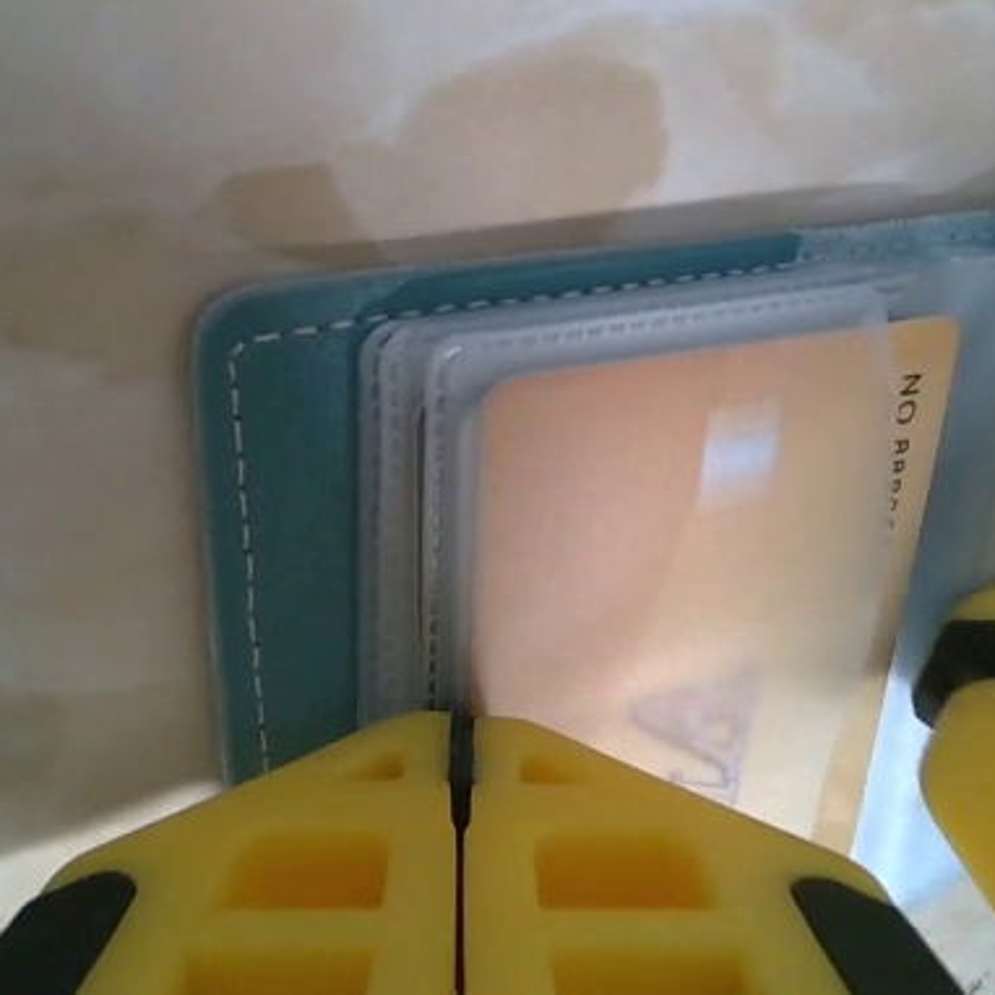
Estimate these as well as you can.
The credit card @ (x=681, y=517) — how far ahead of the fingertips along the approach axis? Answer in centimeters.
1.1 centimetres

What's the left-right and up-down distance between where the gripper is pointing and the credit card @ (x=681, y=517)? Answer in centimeters.
Right: 2.0 centimetres and up: 2.1 centimetres

